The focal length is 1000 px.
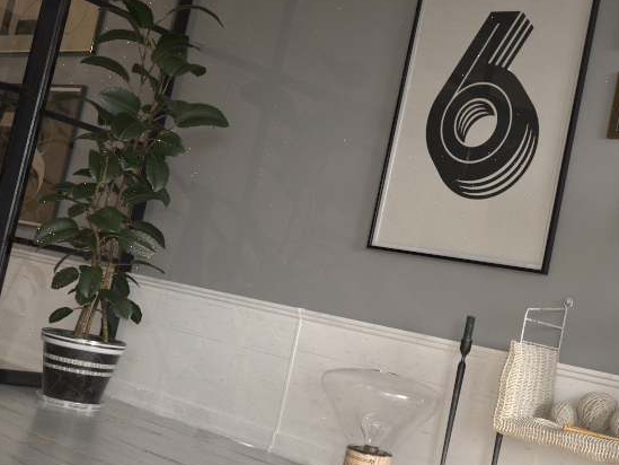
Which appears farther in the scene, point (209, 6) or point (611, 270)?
point (209, 6)

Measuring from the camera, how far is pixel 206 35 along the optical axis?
495 cm

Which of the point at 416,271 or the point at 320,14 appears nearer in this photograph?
the point at 416,271

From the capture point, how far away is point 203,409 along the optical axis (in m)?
4.44

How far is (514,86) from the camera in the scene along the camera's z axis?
12.0ft

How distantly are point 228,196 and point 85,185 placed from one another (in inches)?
26.2

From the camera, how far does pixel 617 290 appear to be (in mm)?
3263

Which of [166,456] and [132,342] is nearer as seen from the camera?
[166,456]

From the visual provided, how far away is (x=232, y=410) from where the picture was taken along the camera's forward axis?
4327mm

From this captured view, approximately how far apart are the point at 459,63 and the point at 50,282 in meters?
2.14

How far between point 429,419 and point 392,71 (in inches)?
56.2

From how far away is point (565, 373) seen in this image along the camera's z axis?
3.31 m

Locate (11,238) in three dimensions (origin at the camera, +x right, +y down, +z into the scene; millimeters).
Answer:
(-1305, 27, 4494)

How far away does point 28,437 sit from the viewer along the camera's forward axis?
3.38 metres

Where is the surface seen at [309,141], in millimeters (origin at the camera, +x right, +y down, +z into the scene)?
(1, -394, 4341)

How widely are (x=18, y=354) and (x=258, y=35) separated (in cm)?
182

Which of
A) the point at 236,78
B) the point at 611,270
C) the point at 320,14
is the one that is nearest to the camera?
the point at 611,270

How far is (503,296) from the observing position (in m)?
3.55

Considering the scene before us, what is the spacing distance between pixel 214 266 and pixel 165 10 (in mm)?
1335

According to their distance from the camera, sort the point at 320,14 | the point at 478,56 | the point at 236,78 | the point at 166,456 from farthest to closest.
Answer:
the point at 236,78 → the point at 320,14 → the point at 478,56 → the point at 166,456

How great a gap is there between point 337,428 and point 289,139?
4.25 ft

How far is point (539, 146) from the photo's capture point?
3.54 m

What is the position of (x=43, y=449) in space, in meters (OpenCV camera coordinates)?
(-0.84, 0.68, 3.21)
